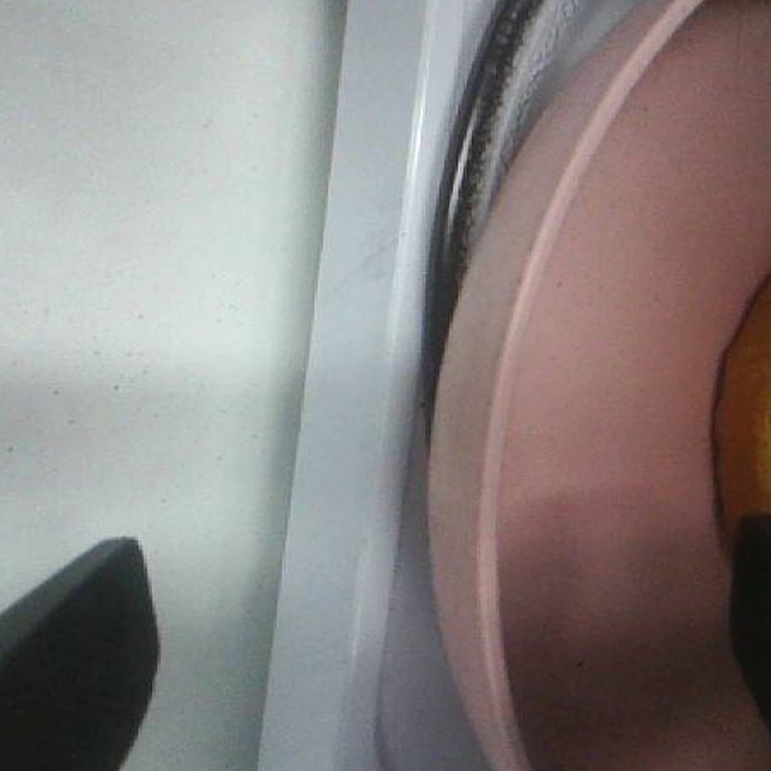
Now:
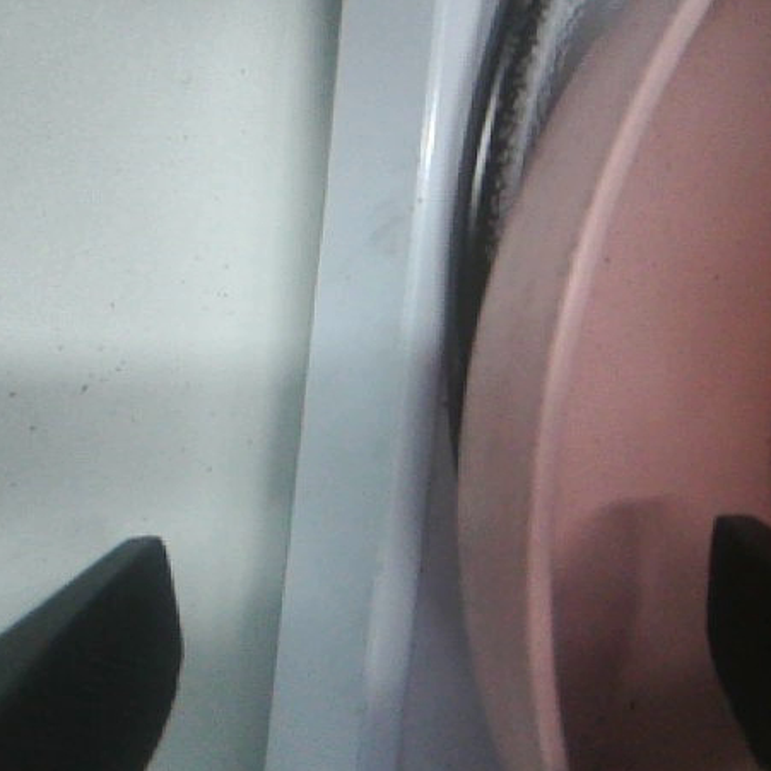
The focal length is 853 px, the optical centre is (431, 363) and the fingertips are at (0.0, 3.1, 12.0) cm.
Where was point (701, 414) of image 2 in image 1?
[642, 417]
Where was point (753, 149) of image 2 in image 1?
[684, 191]
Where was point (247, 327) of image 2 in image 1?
[254, 336]
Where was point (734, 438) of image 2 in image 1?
[671, 438]
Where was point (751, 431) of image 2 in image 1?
[687, 432]
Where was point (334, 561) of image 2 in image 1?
[323, 536]
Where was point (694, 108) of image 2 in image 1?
[635, 154]
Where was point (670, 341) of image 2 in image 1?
[613, 353]
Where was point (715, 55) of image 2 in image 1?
[653, 108]
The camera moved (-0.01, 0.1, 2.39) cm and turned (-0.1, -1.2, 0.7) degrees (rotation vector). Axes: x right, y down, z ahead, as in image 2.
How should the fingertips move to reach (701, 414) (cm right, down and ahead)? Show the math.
In image 1: (642, 417)
Lens distortion: small
Corrected for the turn = (642, 417) rotated by (0.1, 1.2, -0.7) degrees = (662, 413)
Disparity in x = 662 − 701 = -39 px
Pixels from centre = 662 − 431 = 231 px
Depth = (focal length × move right − pixels from centre × move ahead) ÷ disparity = (853 × (-0.01) − 231 × 2.39) ÷ (-39) = (-8.53 − 552.09) ÷ (-39) = -560.62 ÷ (-39) = 14.4 cm
Right of the camera = (x − centre x) × depth ÷ focal length = (701 − 431) × 14.4 ÷ 853 = 4.6 cm
Down from the camera = (y − centre y) × depth ÷ focal length = (414 − 363) × 14.4 ÷ 853 = 0.9 cm
From the fingertips = (right, down, depth) − fingertips = (4.6, 0.9, 14.4) − (0.0, 3.1, 12.0) = (4.6, -2.2, 2.4) cm
Between the fingers? no
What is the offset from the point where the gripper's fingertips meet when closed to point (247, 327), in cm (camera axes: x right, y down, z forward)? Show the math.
In image 1: (254, 336)
Lens distortion: small, but there's too little parallax to triangulate reliably
Depth ≈ 15.0 cm
Right of the camera = (x − centre x) × depth ÷ focal length = (247 − 431) × 15.0 ÷ 853 = -3.2 cm
Down from the camera = (y − centre y) × depth ÷ focal length = (327 − 363) × 15.0 ÷ 853 = -0.6 cm
From the fingertips = (right, down, depth) − fingertips = (-3.2, -0.6, 15.0) − (0.0, 3.1, 12.0) = (-3.2, -3.7, 3.0) cm
Between the fingers? no
